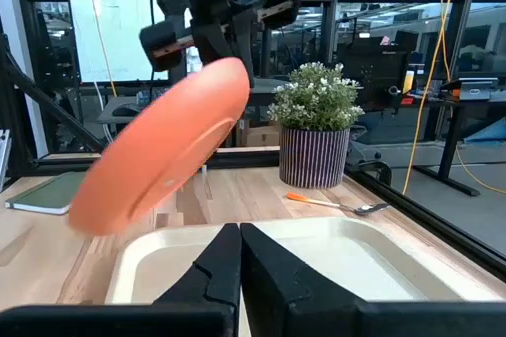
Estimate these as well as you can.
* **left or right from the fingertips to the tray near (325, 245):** right
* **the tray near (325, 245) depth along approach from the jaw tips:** 12.2 inches
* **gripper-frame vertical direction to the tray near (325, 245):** down
